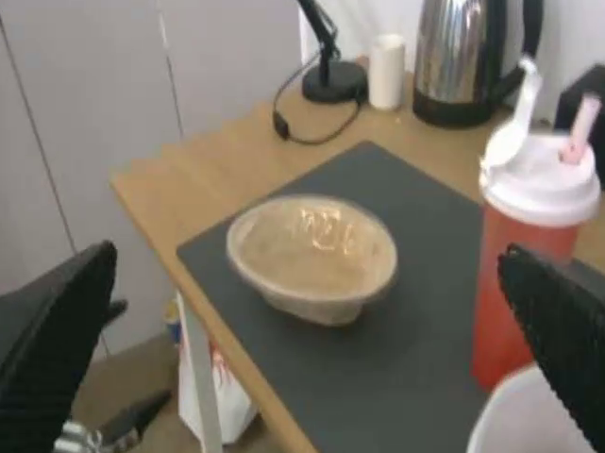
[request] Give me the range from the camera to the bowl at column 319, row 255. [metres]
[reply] about 0.593 m
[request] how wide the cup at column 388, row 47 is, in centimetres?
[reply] about 6.8 cm
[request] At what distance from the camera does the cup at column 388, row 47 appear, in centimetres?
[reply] about 90.0 cm
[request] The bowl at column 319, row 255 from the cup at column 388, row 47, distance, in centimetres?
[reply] about 46.6 cm
